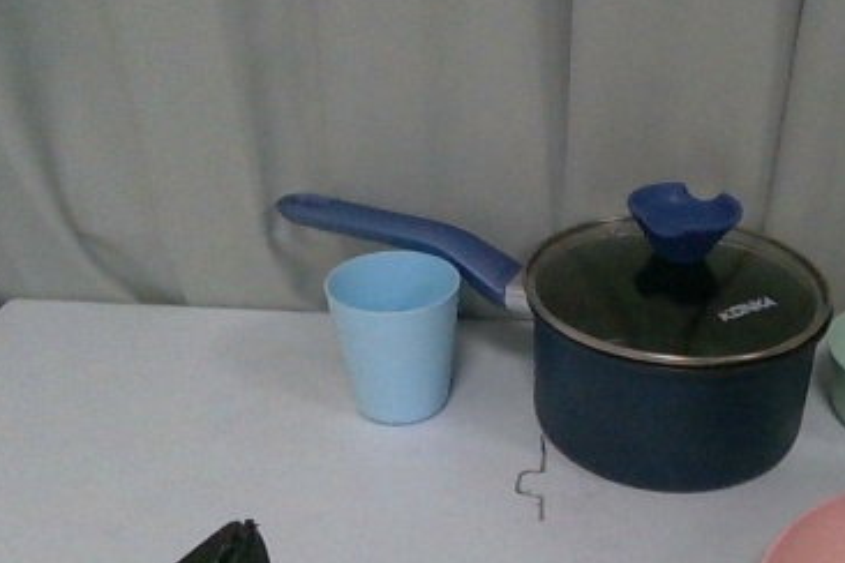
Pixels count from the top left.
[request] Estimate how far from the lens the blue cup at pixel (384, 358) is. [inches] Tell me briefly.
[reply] The blue cup at pixel (384, 358) sits 20.4 inches from the camera.
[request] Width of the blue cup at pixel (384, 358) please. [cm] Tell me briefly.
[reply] Measured across, the blue cup at pixel (384, 358) comes to 6.4 centimeters.
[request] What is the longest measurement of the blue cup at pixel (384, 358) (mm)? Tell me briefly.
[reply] Lengthwise, the blue cup at pixel (384, 358) comes in at around 102 millimeters.
